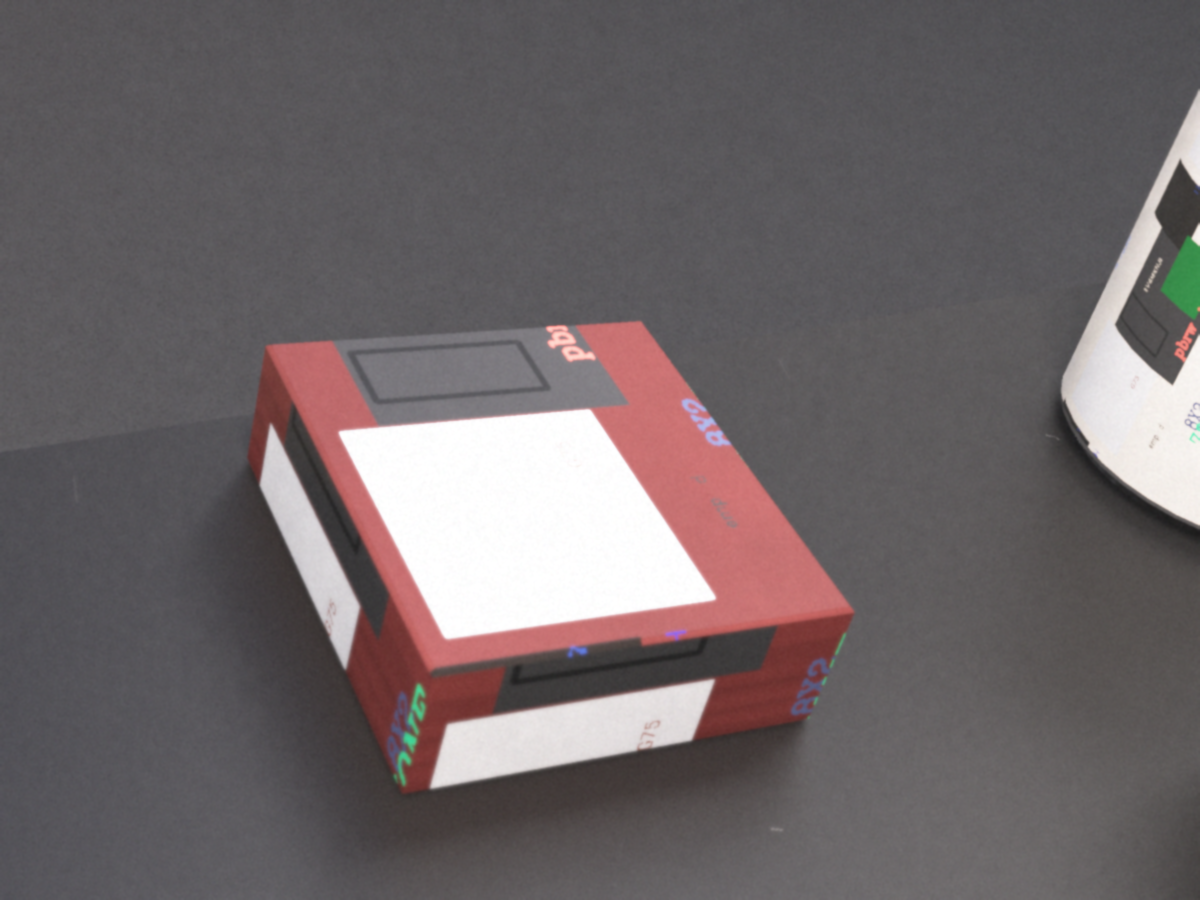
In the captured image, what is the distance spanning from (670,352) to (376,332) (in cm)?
130.1

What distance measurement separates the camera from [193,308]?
5.418 feet

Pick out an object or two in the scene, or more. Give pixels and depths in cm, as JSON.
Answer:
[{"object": "box", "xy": [535, 548], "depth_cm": 30.4}]

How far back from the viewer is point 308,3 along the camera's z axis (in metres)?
2.172

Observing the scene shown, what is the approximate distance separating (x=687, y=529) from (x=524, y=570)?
33 millimetres

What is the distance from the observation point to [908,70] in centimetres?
243.2

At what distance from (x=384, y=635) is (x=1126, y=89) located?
8.001 ft

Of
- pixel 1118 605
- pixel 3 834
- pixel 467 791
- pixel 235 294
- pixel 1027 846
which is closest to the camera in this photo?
pixel 3 834

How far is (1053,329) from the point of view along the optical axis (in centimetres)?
45.8

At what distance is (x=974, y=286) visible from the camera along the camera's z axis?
2021 millimetres

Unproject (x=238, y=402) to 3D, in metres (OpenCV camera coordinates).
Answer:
(-0.298, -0.039, 1.563)

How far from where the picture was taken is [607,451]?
0.330 metres

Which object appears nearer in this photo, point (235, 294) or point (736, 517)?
point (736, 517)

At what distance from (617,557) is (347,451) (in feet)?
0.157

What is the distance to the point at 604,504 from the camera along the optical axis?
0.318m

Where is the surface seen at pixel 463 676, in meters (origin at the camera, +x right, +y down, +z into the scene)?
(-0.020, 0.033, 0.280)

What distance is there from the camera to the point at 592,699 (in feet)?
0.974

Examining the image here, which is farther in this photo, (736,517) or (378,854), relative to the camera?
(736,517)
